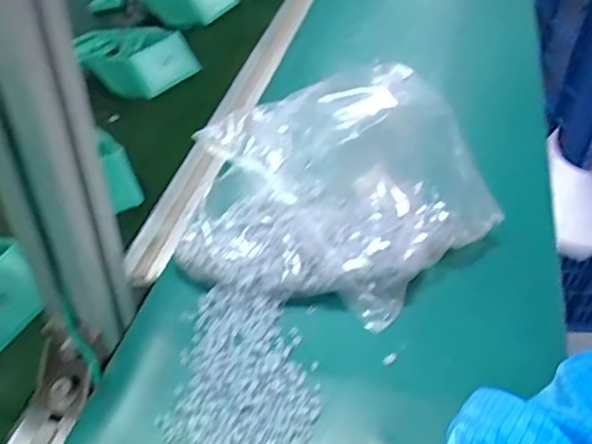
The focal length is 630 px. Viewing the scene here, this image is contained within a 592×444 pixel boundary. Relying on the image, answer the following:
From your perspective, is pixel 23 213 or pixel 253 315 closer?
pixel 23 213

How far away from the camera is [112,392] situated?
1.303 ft

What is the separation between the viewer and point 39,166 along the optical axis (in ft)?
1.04

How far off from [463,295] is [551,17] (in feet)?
2.36

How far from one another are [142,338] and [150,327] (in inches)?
0.42

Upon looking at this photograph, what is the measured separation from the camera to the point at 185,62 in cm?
67.1

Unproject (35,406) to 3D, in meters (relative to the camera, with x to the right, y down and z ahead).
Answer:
(-0.166, 0.117, 0.403)

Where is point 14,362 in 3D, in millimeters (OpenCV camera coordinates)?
(-190, 95, 428)

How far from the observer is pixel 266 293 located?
1.517ft

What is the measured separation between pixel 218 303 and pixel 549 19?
0.83 metres

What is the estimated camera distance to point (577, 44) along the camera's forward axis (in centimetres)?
98.7

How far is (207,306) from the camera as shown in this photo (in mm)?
460

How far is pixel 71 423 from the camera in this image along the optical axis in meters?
0.39

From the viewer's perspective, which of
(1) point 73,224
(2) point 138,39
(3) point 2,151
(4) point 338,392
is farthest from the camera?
(2) point 138,39

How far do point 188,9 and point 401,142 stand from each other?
0.40 metres

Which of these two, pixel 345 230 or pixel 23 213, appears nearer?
pixel 23 213

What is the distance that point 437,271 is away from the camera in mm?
491

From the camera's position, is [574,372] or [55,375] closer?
[574,372]

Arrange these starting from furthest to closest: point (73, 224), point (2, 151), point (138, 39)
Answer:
point (138, 39), point (73, 224), point (2, 151)

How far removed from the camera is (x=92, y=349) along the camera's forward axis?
397 millimetres

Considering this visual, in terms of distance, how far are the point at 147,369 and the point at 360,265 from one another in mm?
166

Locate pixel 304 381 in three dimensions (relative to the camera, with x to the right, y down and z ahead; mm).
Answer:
(5, 105, 416)

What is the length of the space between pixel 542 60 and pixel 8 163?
3.215ft
